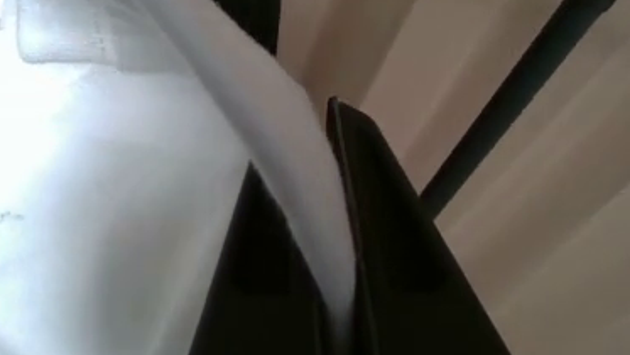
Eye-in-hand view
Is the surface at (629, 51) nearer to the camera than the surface at (450, 117), or the other way round? Answer in a sentence. -> The surface at (629, 51) is closer.
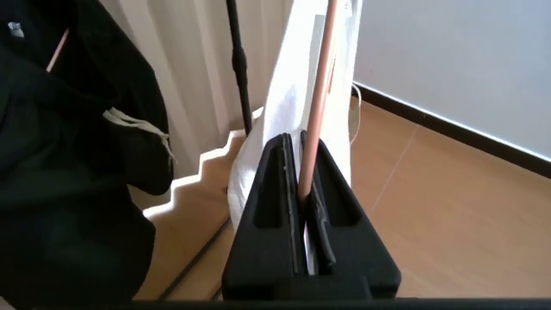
Is the surface at (259, 41) nearer to the camera than the surface at (361, 173), or the other way round? Answer in a sentence. -> The surface at (259, 41) is closer.
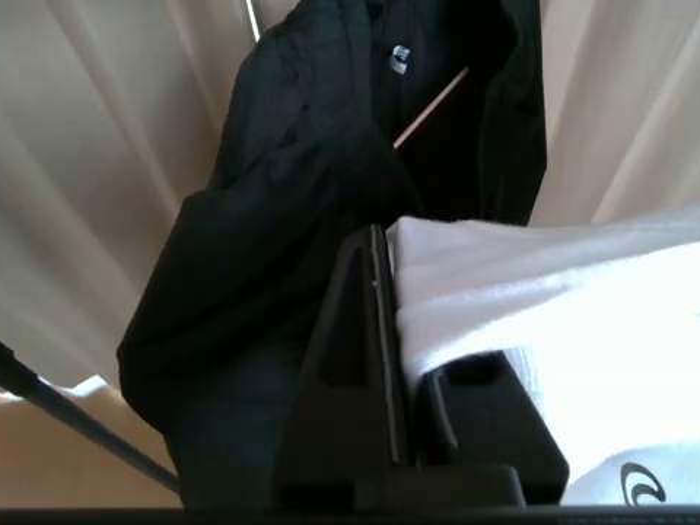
Is the surface at (34, 463) nearer to the camera than the surface at (448, 99), or the other way round? Answer in a sentence. -> The surface at (448, 99) is closer.
